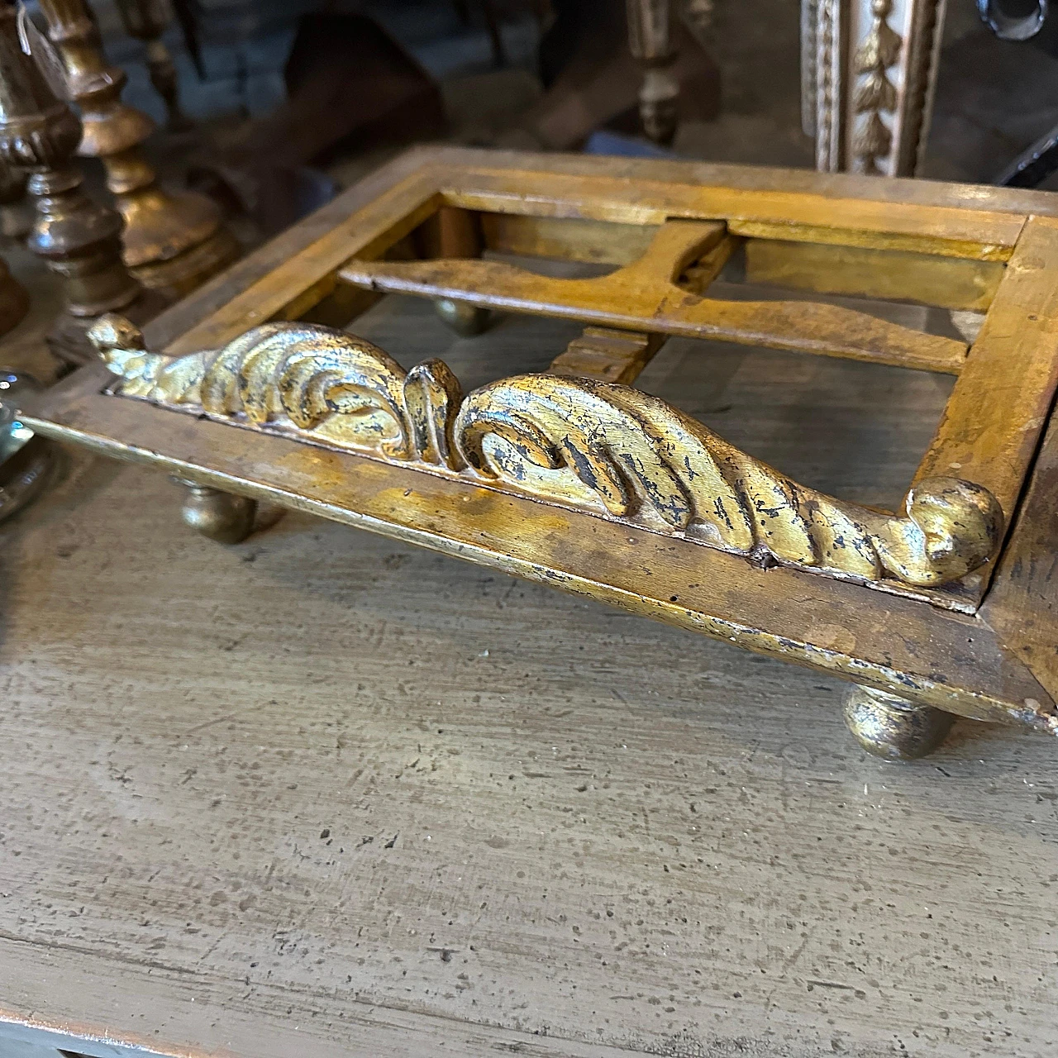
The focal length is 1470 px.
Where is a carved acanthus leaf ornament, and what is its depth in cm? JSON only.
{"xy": [559, 449], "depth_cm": 46.7}
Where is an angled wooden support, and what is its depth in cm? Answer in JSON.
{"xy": [669, 301], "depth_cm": 54.4}
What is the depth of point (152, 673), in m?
0.560
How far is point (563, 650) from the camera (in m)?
0.541
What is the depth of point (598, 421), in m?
0.453
